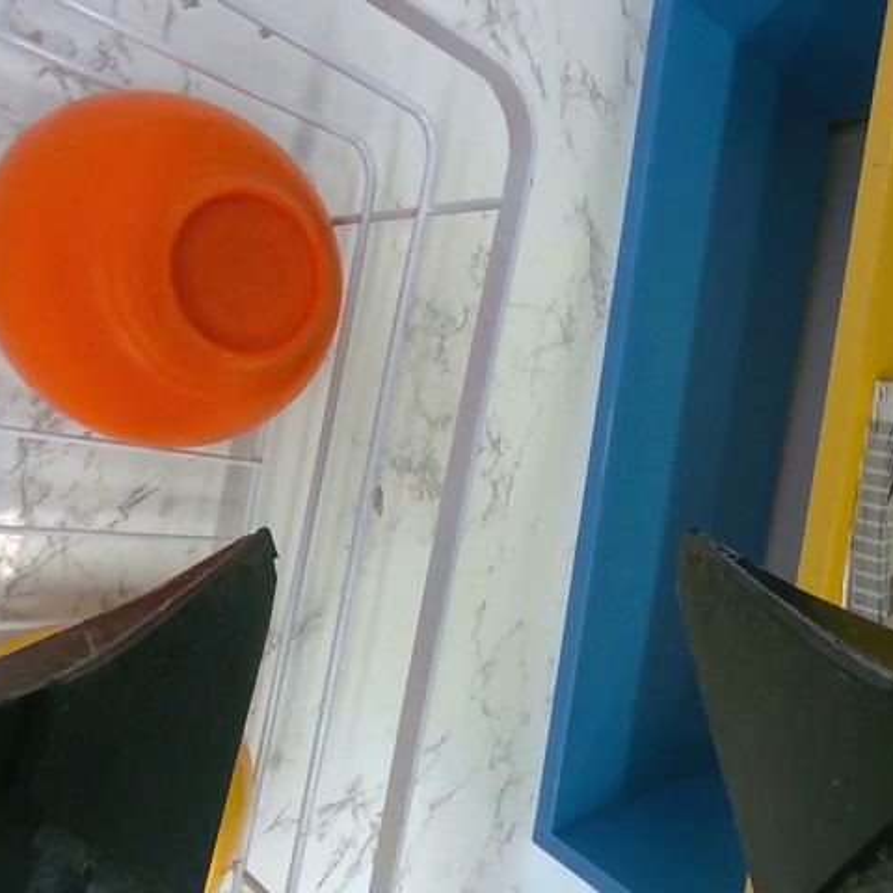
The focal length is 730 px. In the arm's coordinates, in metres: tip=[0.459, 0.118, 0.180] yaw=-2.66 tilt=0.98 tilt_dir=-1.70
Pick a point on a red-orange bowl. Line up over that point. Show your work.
Red-orange bowl: at (157, 259)
Spot straight below the gripper: (192, 465)
Gap right in the picture ~ -0.033 m
Gap up in the picture ~ 0.065 m
Picture right, in the arm's axes = (cos(yaw), sin(yaw)) = (cos(-2.66), sin(-2.66)) = (-0.886, -0.463)
Picture up, in the arm's axes = (-sin(yaw), cos(yaw)) = (0.463, -0.886)
Move = gap right * picture right + gap up * picture up = -0.033 * (-0.886, -0.463) + 0.065 * (0.463, -0.886) = (0.059, -0.042) m
Goal = tip + move = (0.459, 0.118) + (0.059, -0.042) = (0.518, 0.076) m
Distance to move = sqrt(0.059**2 + (-0.042)**2) = 0.072 m
Lined up before the move (within 0.02 m)? 0.072 >= 0.02, so no
